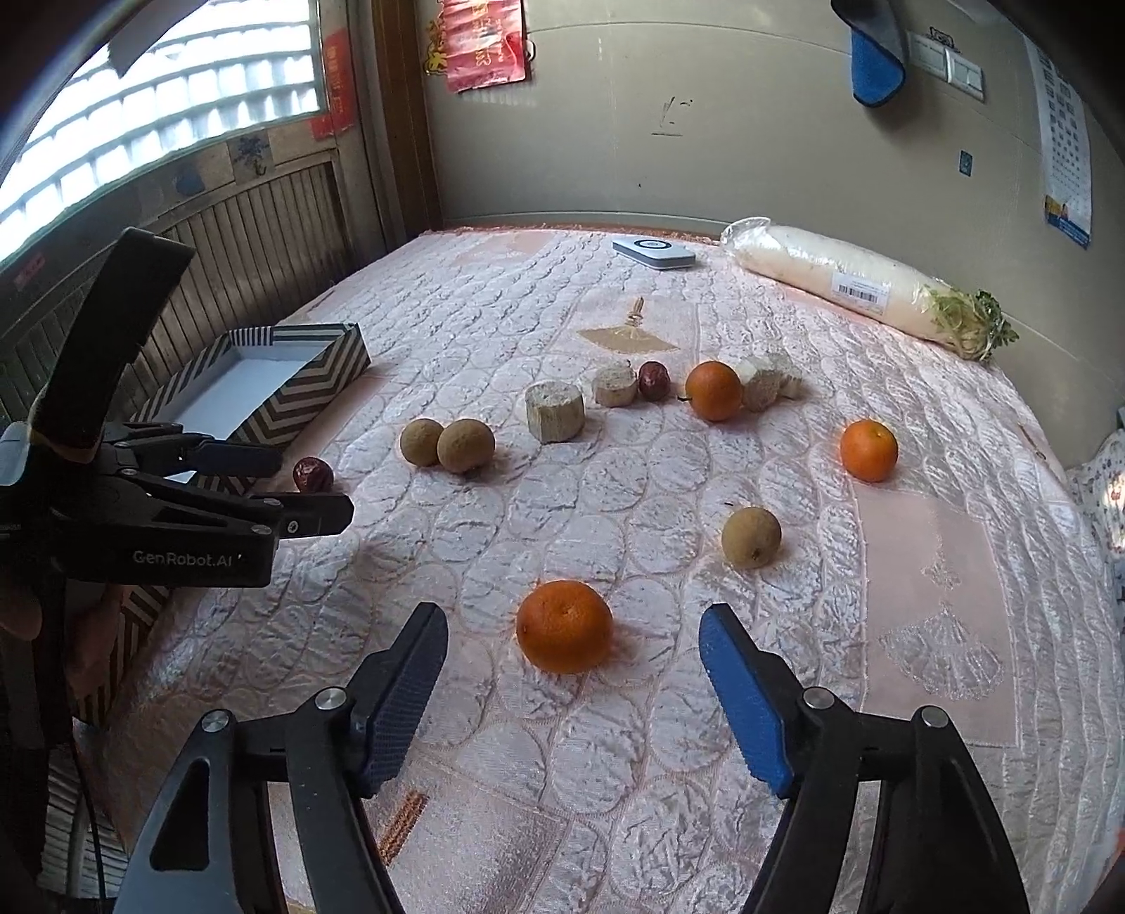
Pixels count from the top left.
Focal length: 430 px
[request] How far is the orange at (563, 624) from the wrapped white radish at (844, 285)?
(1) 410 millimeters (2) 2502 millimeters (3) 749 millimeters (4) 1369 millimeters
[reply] (1) 410 millimeters
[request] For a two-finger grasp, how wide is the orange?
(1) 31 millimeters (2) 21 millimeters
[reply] (1) 31 millimeters
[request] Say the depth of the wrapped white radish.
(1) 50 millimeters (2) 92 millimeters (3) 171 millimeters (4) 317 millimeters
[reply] (4) 317 millimeters
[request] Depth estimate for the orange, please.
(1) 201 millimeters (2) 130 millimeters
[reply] (2) 130 millimeters
